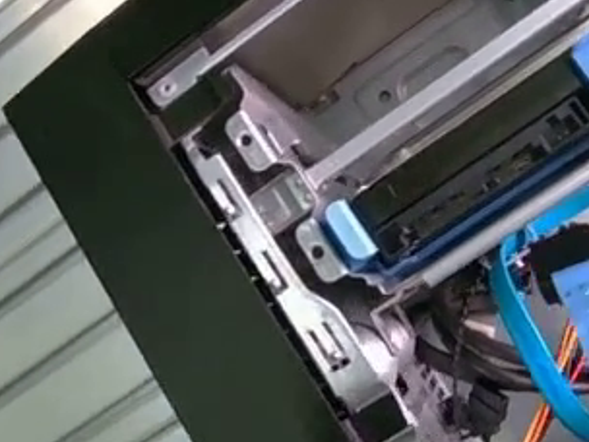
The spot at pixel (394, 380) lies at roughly 20 cm from the camera.
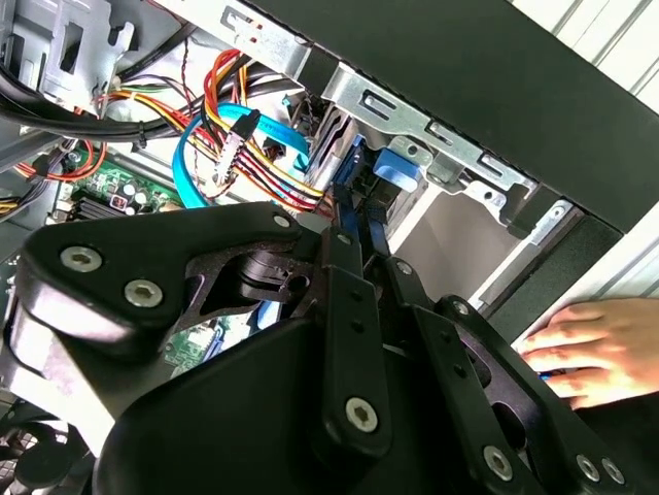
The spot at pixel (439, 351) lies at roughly 9 cm from the camera.
